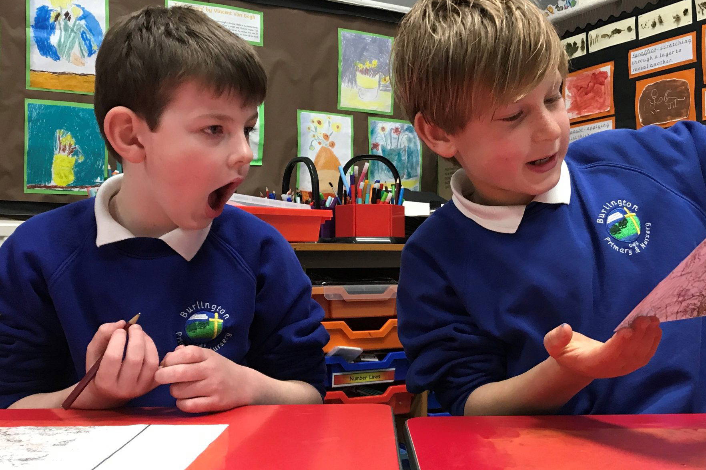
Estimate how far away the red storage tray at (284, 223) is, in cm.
169.1
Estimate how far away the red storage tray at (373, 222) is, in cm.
183.1
